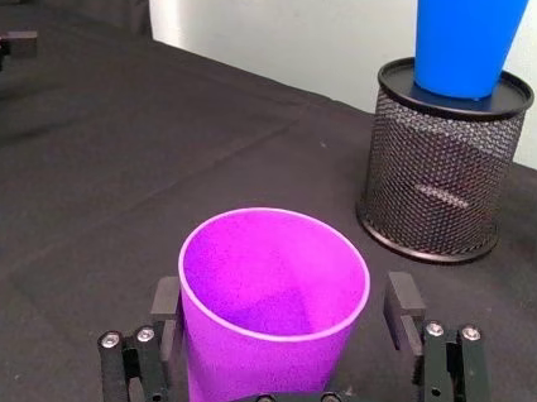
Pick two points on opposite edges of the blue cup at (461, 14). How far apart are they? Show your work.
True span ≈ 5.0 cm
Edges: (417, 12), (520, 17)
Span in pixels = √((520 - 417)² + (17 - 12)²) = 103 px
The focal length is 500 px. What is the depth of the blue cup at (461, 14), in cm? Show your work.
Depth = focal length · true span / span in pixels = 500 · 5.0 / 103 = 24.3 cm
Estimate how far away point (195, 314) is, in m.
0.135
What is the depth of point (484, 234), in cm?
29.4
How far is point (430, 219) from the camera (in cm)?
28.2
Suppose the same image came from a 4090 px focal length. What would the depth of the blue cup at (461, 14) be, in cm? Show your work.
Depth = focal length · true span / span in pixels = 4090 · 5.0 / 103 = 198.5 cm
